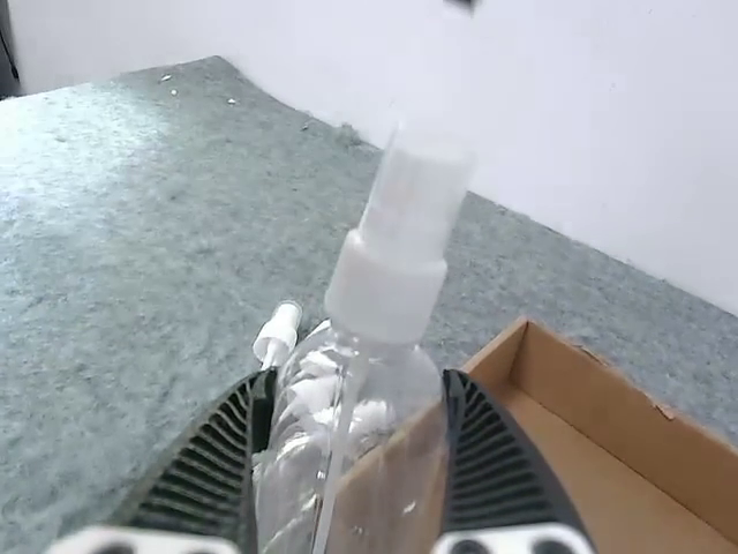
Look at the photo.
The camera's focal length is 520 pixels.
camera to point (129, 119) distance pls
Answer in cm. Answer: Somewhere near 57.2 centimeters.
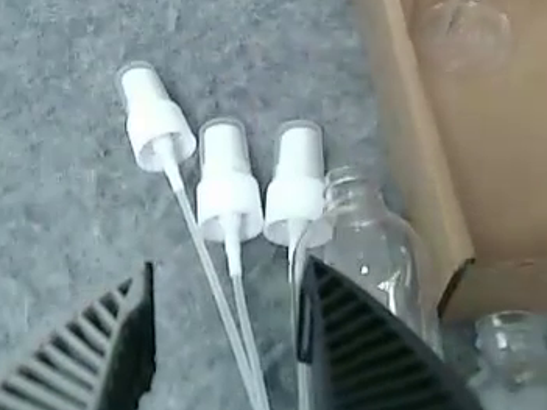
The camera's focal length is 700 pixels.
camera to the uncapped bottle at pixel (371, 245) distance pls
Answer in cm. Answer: Somewhere near 25.0 centimeters.
